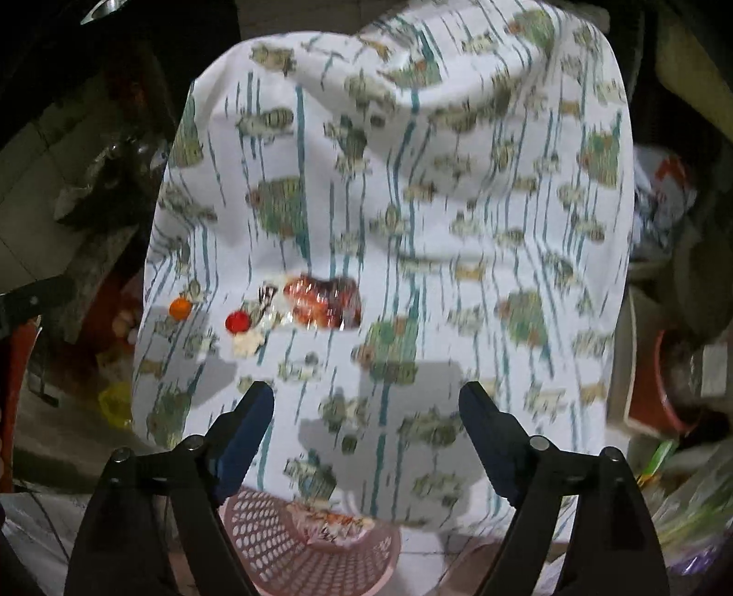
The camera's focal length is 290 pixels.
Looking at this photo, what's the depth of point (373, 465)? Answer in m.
Roughly 0.213 m
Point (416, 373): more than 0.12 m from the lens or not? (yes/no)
Yes
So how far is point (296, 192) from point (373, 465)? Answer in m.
Roughly 0.258 m
